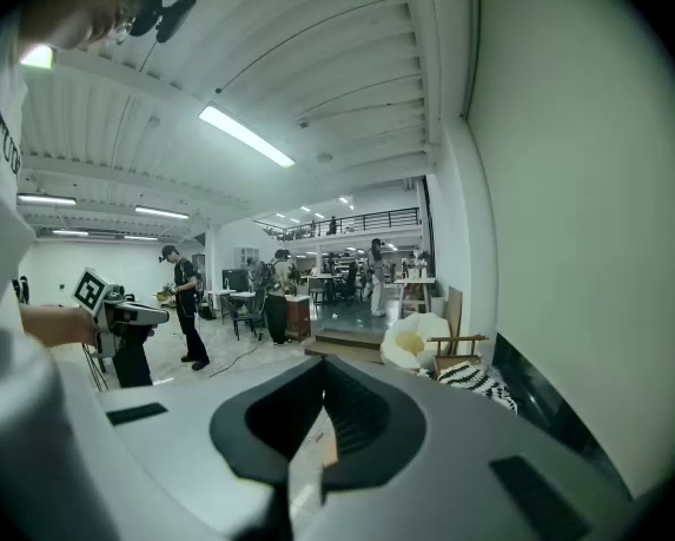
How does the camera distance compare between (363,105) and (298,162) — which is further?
(298,162)

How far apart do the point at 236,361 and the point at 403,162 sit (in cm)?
390.1

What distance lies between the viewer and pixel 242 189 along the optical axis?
3.041m

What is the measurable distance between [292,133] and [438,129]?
5.451 feet

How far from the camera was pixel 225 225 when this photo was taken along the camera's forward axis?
478.9 cm

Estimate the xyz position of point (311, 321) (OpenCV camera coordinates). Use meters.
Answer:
(-0.534, 1.055, 3.602)

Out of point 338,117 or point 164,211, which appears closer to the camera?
point 338,117

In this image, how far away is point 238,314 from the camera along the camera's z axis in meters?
3.349

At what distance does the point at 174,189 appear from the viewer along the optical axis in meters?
2.265

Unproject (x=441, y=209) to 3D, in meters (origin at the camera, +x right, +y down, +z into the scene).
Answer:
(1.555, -0.911, 2.410)

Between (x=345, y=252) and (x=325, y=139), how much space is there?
358.4 centimetres

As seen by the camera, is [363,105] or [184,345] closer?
[363,105]

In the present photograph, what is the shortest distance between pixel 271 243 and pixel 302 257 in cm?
128.4

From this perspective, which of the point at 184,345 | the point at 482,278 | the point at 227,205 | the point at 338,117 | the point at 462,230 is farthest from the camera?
the point at 227,205

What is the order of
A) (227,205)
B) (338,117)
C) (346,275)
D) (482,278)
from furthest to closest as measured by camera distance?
(346,275)
(227,205)
(338,117)
(482,278)

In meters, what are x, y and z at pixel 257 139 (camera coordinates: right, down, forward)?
(-0.770, -1.290, 1.424)

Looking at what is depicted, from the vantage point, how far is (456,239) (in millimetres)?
1679

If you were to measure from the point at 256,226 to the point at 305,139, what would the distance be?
430.1 cm

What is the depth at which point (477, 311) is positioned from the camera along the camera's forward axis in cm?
122.9

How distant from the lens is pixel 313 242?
5245 millimetres

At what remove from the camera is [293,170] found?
8.744 feet

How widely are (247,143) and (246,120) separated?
34.6cm

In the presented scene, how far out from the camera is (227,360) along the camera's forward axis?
2.203 m
